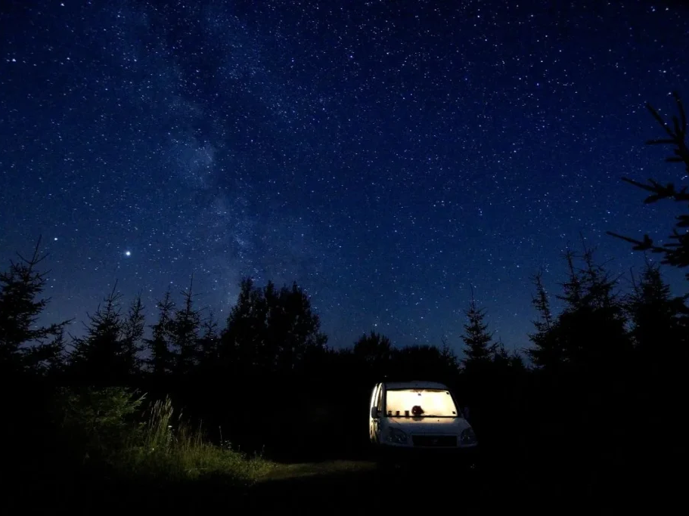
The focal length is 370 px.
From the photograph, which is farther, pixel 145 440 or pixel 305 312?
pixel 305 312

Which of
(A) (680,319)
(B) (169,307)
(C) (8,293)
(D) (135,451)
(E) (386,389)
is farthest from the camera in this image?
(B) (169,307)

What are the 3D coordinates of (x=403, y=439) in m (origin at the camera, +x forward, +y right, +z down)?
(7.74, 1.26, 3.82)

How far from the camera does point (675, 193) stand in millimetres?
5118

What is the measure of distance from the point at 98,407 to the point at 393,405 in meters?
6.52

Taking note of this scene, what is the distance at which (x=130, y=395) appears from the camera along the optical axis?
7.16 m

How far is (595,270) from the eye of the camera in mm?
24340

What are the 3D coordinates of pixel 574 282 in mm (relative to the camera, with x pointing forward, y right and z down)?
(24474, 15680, 1626)

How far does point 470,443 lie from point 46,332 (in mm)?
20244

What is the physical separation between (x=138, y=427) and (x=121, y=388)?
115cm

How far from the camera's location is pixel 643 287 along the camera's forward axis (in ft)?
72.5

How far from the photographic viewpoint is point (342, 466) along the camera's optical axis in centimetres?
1017

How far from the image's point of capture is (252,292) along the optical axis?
4732 cm

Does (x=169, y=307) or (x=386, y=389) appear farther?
(x=169, y=307)

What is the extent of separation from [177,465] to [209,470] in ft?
3.04

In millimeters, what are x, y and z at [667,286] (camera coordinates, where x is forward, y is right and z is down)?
(21384, 19427, 1708)

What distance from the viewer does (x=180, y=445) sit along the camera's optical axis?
8.29 meters

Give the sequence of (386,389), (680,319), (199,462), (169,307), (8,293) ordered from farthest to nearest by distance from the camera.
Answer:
(169,307) → (8,293) → (386,389) → (199,462) → (680,319)

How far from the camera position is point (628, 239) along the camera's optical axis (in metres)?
5.20

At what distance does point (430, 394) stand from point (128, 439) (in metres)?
7.79

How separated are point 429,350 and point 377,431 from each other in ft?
84.1

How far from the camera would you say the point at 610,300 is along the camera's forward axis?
21.9 meters

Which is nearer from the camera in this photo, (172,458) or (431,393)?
(172,458)
